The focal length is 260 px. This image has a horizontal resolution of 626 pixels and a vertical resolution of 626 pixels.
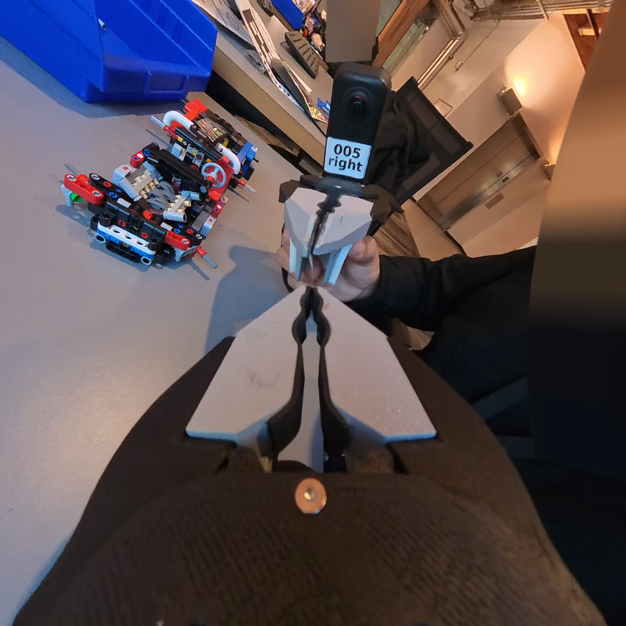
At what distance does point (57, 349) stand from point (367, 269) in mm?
247

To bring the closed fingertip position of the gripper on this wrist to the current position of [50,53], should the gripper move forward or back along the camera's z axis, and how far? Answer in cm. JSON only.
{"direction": "forward", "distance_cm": 9.4}

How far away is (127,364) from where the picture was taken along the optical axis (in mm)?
171

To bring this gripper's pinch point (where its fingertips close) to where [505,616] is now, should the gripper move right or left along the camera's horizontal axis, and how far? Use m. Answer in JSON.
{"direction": "right", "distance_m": 0.028}

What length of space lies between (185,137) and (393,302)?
31.2cm

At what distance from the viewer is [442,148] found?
1.102 metres

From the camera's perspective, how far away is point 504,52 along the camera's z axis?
13.876 feet

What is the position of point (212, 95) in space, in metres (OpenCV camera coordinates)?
(-0.188, -0.407, 0.490)

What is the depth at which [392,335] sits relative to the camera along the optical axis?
1.575ft

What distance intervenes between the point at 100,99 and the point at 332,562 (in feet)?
1.391

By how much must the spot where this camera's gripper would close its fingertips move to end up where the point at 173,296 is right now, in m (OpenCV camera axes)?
(-0.115, 0.001, 0.066)

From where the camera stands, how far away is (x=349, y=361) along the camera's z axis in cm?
8.5

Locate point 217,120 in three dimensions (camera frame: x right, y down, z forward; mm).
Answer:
(-115, -232, 317)

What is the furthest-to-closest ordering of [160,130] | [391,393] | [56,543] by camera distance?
[160,130], [56,543], [391,393]

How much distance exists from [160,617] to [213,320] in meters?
0.207

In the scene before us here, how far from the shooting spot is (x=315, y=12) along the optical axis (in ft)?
8.054

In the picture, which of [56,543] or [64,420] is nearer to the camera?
[56,543]

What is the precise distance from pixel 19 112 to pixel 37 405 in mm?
251

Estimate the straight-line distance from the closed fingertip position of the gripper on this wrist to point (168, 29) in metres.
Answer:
0.481

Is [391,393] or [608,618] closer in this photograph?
[391,393]

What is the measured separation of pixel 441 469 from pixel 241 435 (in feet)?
0.152

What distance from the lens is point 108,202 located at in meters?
0.186

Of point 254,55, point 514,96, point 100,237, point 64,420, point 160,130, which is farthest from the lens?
point 514,96

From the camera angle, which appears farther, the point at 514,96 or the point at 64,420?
the point at 514,96

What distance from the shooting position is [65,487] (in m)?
0.127

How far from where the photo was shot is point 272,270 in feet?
1.053

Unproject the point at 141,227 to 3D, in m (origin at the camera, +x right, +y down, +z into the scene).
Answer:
(-0.130, -0.065, 0.198)
